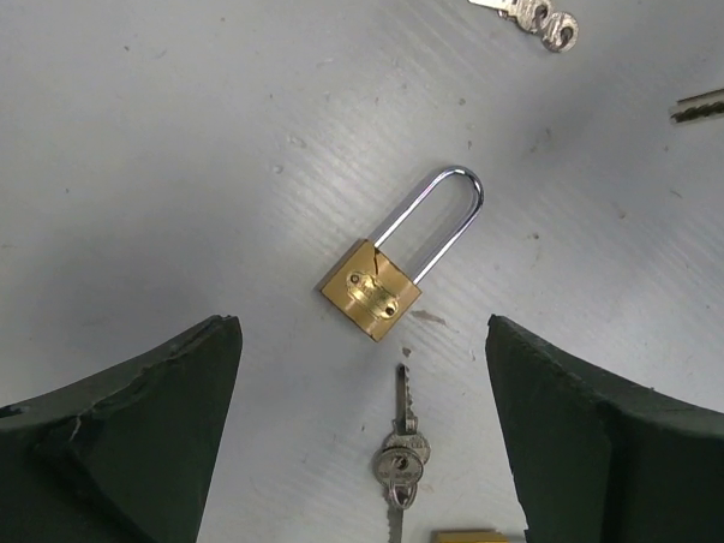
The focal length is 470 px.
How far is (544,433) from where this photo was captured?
101 mm

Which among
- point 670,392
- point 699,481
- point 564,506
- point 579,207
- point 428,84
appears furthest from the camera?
point 670,392

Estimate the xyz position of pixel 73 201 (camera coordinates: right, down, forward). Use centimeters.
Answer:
(-9.7, -2.4, 15.7)

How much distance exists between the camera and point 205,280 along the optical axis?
16.9cm

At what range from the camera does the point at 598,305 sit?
20.7cm

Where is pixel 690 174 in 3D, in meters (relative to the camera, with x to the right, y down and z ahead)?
(0.149, -0.044, 0.211)

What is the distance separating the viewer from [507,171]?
191 mm

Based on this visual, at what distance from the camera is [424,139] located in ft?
0.597

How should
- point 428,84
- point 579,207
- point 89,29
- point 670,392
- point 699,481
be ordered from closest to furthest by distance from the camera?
point 699,481
point 89,29
point 428,84
point 579,207
point 670,392

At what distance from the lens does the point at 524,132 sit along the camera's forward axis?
0.626 ft

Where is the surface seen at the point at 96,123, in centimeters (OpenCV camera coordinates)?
(-8.9, -5.0, 15.6)

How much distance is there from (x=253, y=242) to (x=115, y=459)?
10.3cm

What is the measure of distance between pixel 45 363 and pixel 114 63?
10.5 centimetres

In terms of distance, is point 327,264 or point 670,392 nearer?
point 327,264

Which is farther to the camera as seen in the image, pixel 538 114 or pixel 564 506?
pixel 538 114

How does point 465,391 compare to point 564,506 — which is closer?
point 564,506

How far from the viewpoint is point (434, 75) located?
0.591ft

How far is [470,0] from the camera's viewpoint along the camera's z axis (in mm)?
179

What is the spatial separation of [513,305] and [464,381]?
0.038 m

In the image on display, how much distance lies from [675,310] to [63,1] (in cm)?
27.3

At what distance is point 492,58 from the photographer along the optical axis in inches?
7.27

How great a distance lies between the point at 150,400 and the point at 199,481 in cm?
3.9

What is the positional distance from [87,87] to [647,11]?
0.731 feet
